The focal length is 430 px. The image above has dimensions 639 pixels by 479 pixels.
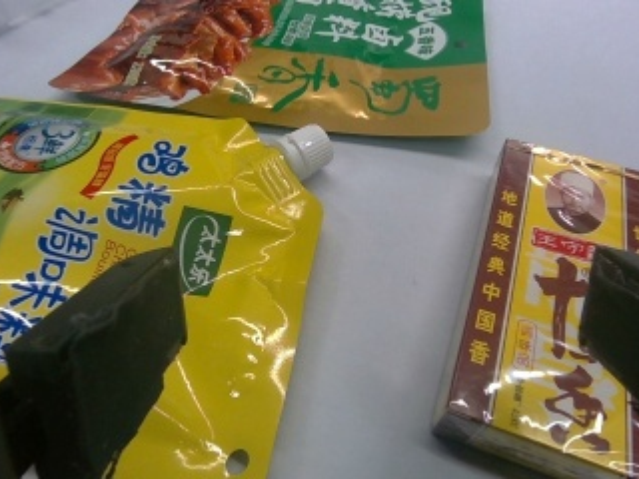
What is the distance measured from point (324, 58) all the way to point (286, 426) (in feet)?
0.632

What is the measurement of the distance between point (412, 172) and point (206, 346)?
12.0cm

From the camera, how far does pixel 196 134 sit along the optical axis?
0.191 meters

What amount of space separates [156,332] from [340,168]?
0.464 ft

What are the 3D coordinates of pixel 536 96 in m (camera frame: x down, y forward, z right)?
(-0.080, 0.234, 0.121)

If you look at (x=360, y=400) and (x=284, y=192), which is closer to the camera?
(x=360, y=400)

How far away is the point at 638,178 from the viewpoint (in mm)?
165

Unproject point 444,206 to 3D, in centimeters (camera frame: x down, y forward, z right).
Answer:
(-1.5, 19.1, 5.6)

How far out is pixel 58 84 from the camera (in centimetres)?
23.6

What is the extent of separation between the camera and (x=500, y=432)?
0.381 feet

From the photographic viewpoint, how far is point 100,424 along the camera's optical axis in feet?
0.212

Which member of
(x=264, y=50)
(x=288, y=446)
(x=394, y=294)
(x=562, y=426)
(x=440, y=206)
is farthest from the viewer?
(x=264, y=50)

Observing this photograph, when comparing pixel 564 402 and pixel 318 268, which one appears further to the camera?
pixel 318 268

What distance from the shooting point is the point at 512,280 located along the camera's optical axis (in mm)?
141

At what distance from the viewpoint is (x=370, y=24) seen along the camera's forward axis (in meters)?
0.265

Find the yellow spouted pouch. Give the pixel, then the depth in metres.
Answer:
[110,248], 0.161 metres

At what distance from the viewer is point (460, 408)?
0.119m

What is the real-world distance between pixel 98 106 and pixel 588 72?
0.270 meters
